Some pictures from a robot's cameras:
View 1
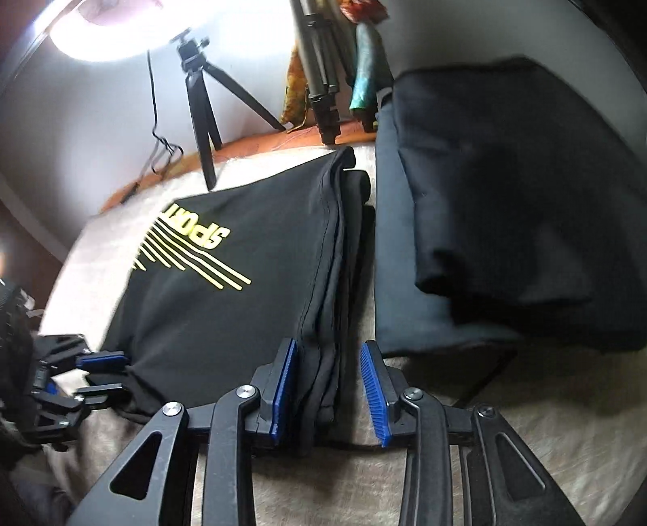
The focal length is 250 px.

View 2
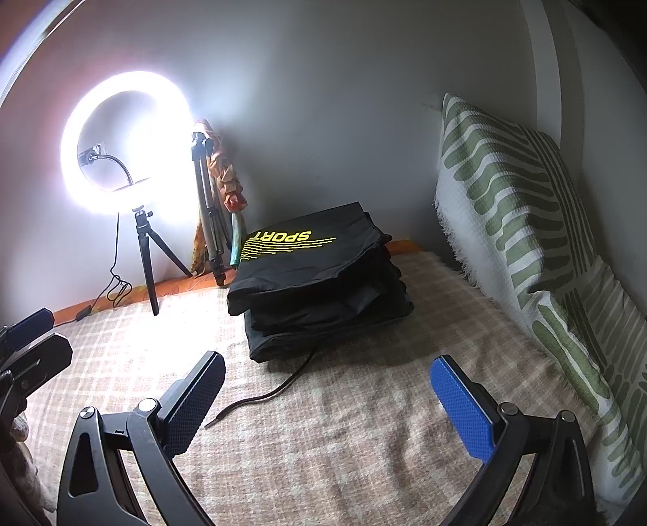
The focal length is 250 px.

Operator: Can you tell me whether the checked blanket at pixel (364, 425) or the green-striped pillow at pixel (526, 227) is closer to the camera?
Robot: The checked blanket
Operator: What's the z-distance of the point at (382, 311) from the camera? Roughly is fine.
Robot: Approx. 328 mm
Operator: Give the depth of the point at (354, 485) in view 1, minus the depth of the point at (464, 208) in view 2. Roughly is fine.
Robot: -396 mm
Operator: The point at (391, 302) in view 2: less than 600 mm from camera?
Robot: Yep
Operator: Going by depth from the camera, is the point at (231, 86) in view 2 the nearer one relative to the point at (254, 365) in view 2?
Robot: Nope
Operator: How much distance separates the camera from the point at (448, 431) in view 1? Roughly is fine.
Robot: Approx. 59 mm
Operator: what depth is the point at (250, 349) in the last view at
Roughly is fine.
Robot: Approx. 288 mm
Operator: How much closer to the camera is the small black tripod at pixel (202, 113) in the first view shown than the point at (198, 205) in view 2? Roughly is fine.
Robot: 197 mm
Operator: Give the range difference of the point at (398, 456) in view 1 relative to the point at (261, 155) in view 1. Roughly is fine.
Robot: Approx. -207 mm
